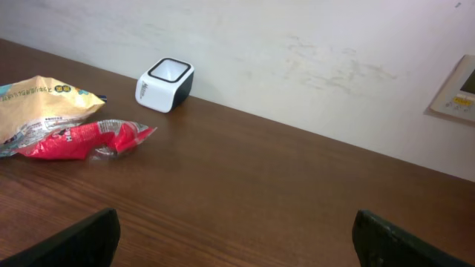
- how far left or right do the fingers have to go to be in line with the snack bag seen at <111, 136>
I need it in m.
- I'd say 0.177 m left.
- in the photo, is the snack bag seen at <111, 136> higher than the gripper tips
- Yes.
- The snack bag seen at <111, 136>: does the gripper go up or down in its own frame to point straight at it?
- Move the gripper down.
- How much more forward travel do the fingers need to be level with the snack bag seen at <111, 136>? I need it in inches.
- 9.2 in.
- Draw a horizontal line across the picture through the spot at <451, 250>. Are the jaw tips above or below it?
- The jaw tips appear above the spot at <451, 250> in the picture.
